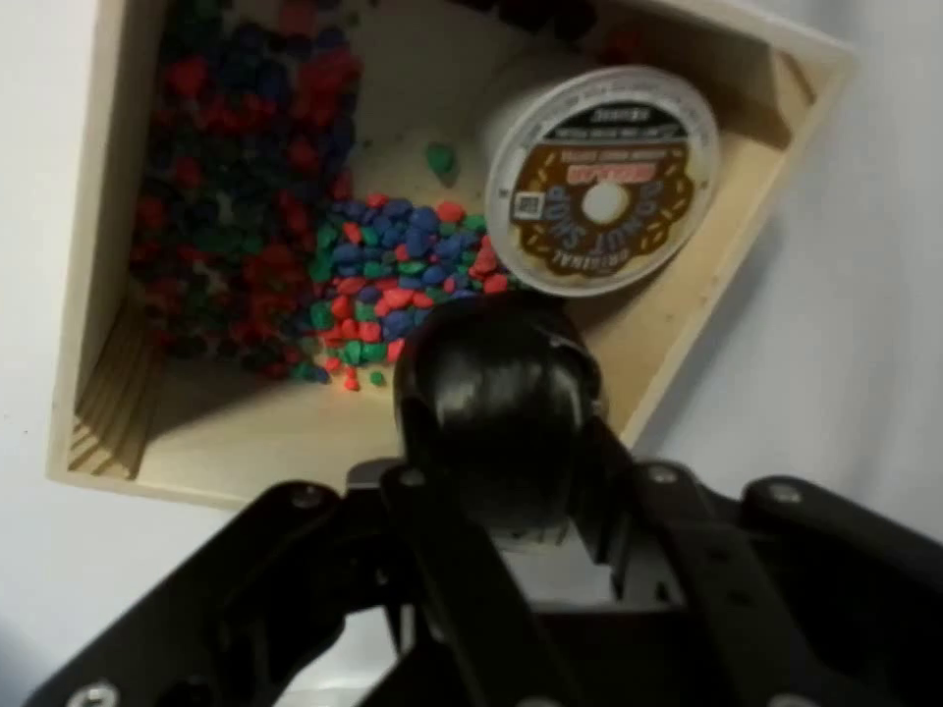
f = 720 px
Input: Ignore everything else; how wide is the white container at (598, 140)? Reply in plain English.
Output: It measures about 4.9 cm.
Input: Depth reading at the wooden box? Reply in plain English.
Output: The camera is 19.2 cm from the wooden box.
